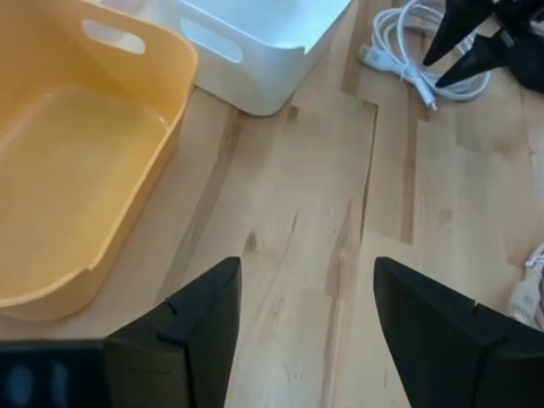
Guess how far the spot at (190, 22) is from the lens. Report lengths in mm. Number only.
288
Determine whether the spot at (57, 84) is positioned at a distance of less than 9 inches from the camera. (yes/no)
No.
